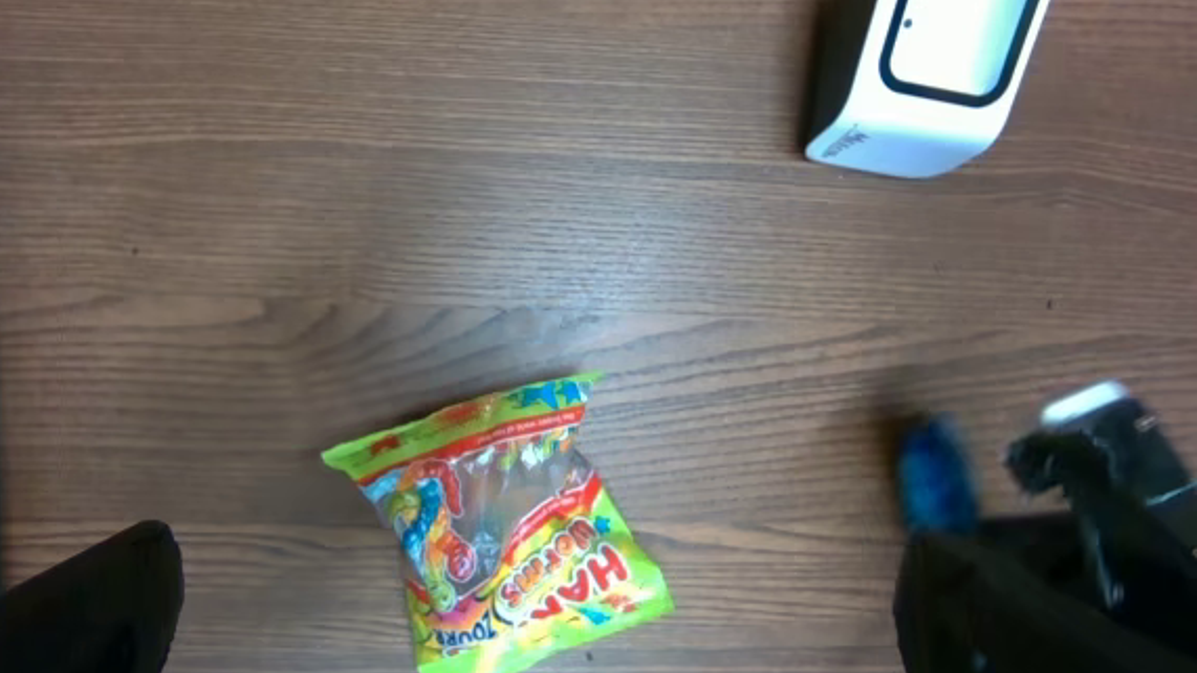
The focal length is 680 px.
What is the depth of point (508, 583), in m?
0.341
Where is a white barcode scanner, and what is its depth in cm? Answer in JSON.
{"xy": [938, 11], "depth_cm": 34.0}
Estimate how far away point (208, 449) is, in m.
0.370
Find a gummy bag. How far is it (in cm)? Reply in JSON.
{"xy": [533, 579], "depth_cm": 34.8}
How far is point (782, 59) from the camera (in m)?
0.412
